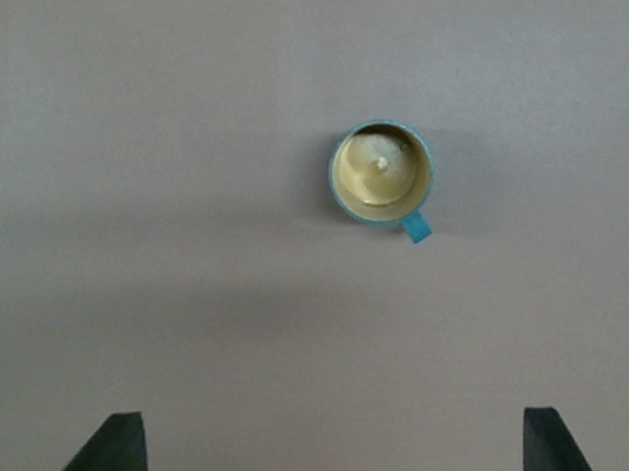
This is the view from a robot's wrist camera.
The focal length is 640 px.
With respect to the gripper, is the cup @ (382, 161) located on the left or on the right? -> Right.
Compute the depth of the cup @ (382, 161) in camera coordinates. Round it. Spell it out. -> Fifty-nine centimetres.
